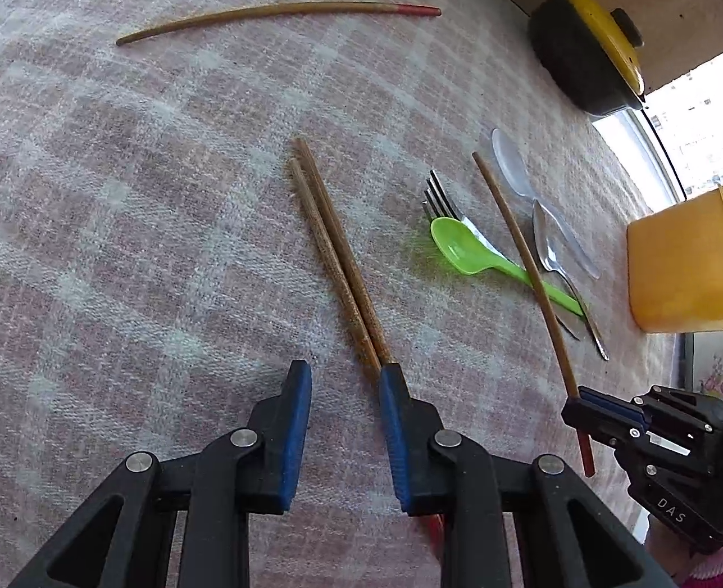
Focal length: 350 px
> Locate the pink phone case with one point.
This image doesn't seem to have a pink phone case in it.
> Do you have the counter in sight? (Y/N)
Y.
